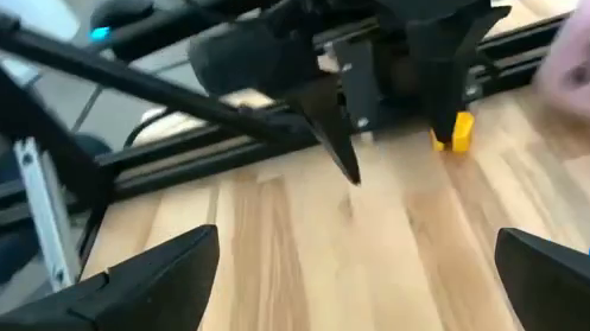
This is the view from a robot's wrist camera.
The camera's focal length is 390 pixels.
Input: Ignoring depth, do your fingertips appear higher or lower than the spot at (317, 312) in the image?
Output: higher
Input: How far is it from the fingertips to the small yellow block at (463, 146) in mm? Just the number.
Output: 263
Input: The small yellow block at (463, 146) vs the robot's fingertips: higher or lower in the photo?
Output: higher
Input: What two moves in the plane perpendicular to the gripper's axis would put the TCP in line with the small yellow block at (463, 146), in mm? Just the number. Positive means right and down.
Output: (112, 40)
